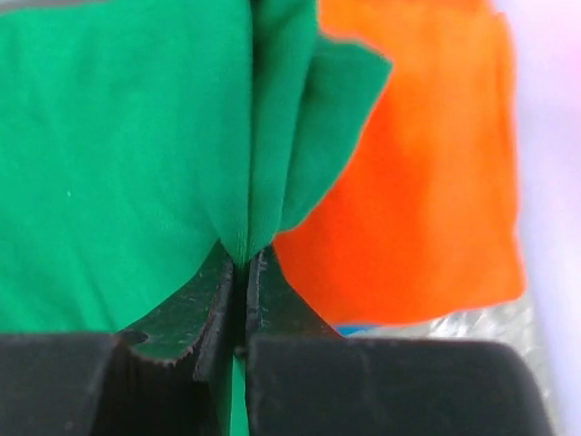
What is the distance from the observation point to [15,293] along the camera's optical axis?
8.60 inches

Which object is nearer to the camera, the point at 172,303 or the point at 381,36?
the point at 172,303

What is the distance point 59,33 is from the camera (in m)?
0.20

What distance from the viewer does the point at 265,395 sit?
0.03 m

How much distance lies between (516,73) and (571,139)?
0.07m

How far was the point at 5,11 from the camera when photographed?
0.24 meters

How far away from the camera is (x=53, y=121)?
20.7cm

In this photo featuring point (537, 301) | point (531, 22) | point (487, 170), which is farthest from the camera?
point (537, 301)

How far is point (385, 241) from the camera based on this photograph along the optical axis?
28.3 cm

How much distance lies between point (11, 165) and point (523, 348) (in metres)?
0.37

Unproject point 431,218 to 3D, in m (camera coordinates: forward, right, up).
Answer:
(0.296, 0.085, 0.000)

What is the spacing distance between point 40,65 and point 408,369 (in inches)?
8.80

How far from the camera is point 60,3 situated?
0.25 metres

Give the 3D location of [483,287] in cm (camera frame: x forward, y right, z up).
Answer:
(31.3, 12.2, -4.4)

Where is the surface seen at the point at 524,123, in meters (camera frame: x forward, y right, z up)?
(0.374, 0.180, 0.073)

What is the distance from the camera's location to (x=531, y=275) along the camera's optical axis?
38.9 cm

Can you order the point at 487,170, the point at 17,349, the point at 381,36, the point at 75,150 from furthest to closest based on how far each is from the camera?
the point at 487,170
the point at 381,36
the point at 75,150
the point at 17,349

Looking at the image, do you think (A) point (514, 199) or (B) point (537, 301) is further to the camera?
(B) point (537, 301)

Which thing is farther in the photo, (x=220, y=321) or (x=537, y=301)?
(x=537, y=301)

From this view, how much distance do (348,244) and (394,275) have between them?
3.7cm

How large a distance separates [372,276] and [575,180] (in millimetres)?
181

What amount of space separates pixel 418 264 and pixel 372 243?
35 millimetres

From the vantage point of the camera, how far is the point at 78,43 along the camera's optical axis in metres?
0.20
